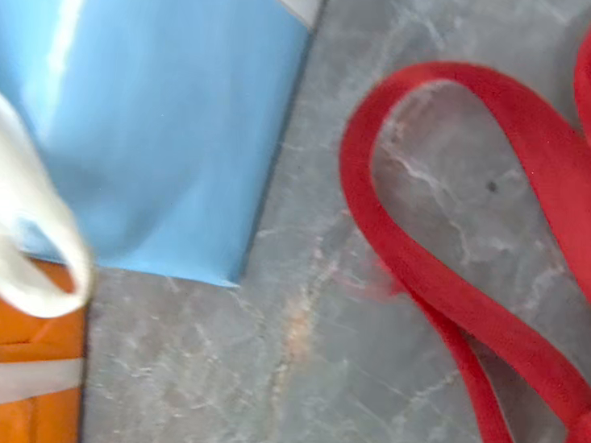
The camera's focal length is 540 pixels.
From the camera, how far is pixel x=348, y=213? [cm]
17.5 centimeters
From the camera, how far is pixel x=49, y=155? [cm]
13.9 centimeters
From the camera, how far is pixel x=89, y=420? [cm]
24.1 centimeters
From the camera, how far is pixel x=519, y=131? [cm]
13.5 centimeters
